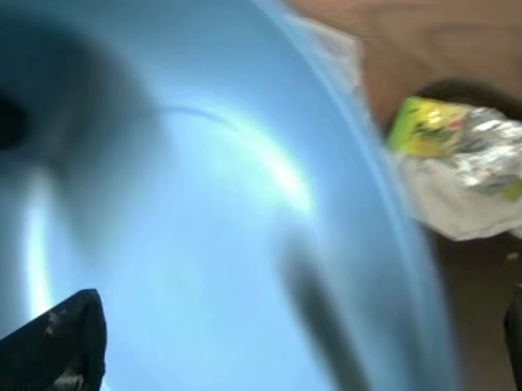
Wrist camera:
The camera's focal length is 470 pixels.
Q1. How far is the fingertip position from the napkin at (486, 212)?
A1. The napkin at (486, 212) is 299 mm away.

